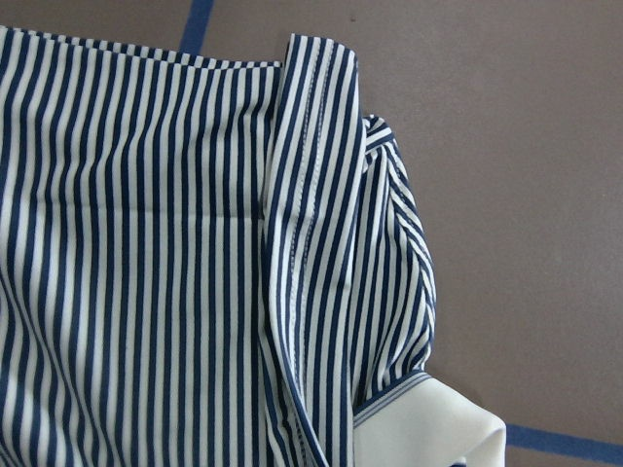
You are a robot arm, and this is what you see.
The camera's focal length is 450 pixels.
(1) Where along the depth axis is point <441, 406>, counting from the camera? Measure in cm. Roughly is fine.
Solution: Roughly 20cm.
(2) How far away from the viewer does point <236, 220> sit? Measure in cm. Roughly is fine.
Solution: Approximately 21cm.
(3) Does point <448, 453> lie farther from the camera than point <512, 275>?
Solution: No
(4) Checking: how far is point <43, 271> from my camera right now? Measure in cm. Roughly is fine.
Solution: Its depth is about 19cm.
